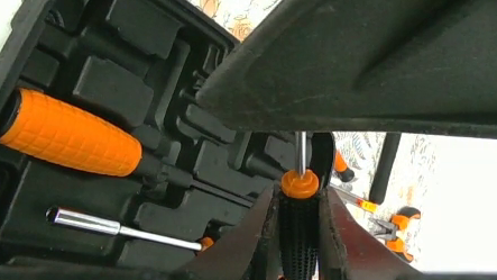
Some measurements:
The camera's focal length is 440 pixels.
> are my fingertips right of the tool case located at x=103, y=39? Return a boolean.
True
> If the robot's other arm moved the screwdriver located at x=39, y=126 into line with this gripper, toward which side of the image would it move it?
Right.
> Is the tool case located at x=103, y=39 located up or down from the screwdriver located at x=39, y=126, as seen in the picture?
Up.
